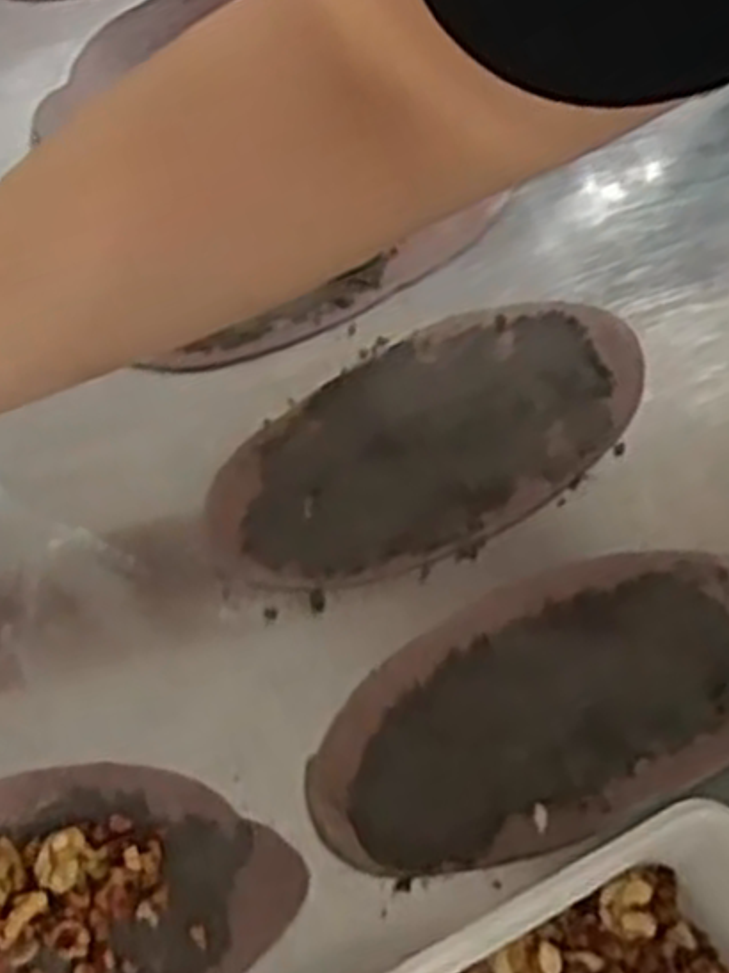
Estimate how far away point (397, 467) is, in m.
0.513
